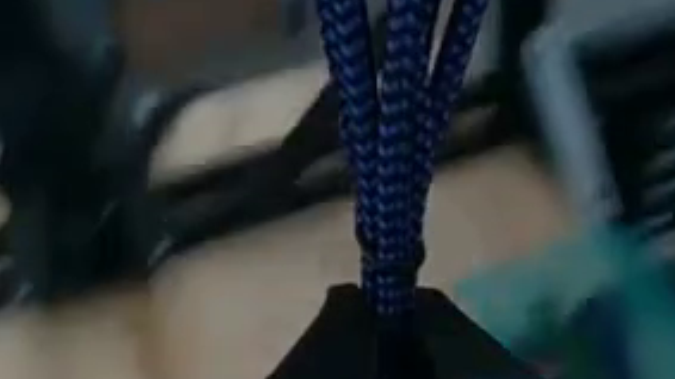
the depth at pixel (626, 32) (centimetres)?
about 71.8 centimeters
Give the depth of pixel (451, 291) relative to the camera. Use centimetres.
about 54.1 centimeters
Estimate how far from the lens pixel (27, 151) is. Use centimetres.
about 51.0 centimeters
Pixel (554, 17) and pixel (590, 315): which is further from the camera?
pixel (554, 17)
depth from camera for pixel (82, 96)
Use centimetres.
about 51.6 centimeters
